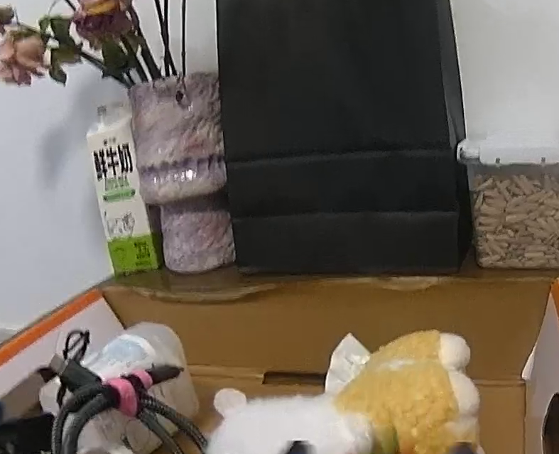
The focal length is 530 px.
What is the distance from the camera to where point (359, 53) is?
1.659 feet

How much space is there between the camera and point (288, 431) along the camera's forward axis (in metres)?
0.20

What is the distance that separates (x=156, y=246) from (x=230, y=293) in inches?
15.41

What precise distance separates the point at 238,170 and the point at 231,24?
0.17 meters

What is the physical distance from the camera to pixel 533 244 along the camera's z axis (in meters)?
0.47

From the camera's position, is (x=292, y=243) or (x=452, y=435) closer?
(x=452, y=435)

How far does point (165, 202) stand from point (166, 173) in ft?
0.11

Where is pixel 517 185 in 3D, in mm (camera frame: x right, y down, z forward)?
(222, -46, 466)

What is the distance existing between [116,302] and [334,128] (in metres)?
0.28

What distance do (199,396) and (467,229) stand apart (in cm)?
32.1

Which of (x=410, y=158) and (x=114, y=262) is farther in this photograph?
(x=114, y=262)

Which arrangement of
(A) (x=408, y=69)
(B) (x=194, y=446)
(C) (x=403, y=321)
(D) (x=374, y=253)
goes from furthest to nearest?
(D) (x=374, y=253), (A) (x=408, y=69), (C) (x=403, y=321), (B) (x=194, y=446)

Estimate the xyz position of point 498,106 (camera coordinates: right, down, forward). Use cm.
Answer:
(24.1, -14.6, 55.7)

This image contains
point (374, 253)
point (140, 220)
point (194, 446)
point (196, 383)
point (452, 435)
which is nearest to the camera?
point (452, 435)

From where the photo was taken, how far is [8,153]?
3.104 ft

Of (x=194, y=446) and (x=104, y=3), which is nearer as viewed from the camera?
(x=194, y=446)

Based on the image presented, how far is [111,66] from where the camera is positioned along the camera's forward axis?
2.039 ft

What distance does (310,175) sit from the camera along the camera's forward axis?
557 millimetres

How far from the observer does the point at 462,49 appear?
56.0 cm

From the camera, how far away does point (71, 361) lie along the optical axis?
0.838 feet

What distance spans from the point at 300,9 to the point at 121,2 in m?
0.19

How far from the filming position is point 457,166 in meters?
0.49

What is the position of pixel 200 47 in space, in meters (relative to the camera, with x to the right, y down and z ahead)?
(-0.116, -0.251, 0.703)
